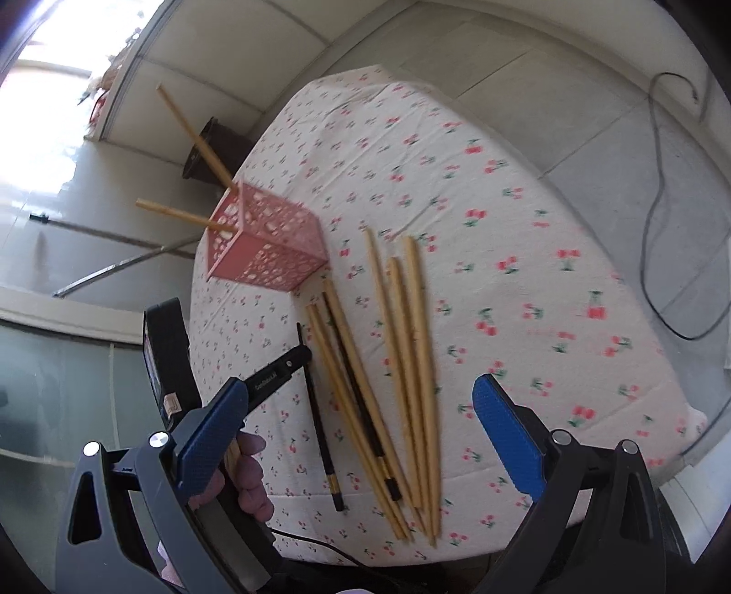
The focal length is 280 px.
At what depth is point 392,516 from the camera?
7.21 inches

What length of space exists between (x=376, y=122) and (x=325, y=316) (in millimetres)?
222

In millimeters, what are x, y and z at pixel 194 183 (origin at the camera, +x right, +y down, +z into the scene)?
(-722, -515, 994)

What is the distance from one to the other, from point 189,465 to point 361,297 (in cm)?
19.9

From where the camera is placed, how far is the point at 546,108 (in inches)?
14.32

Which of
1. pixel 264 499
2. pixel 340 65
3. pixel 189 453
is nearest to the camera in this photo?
pixel 189 453

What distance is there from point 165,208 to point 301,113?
26.5cm

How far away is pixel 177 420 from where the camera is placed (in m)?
0.133

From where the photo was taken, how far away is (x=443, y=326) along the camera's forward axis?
0.194 m

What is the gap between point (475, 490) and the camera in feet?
0.502

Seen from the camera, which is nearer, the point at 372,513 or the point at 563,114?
the point at 372,513

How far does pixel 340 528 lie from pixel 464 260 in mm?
277

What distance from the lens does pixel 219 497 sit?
139mm

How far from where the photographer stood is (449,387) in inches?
7.22

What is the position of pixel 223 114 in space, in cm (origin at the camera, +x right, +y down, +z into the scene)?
(-56.6, -77.3, 87.0)

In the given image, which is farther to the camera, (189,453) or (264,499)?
(264,499)

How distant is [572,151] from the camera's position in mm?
336

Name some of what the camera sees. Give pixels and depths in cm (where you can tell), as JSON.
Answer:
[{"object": "dark cable", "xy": [653, 204]}, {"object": "loose wooden chopsticks", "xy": [411, 366], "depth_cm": 20.0}]
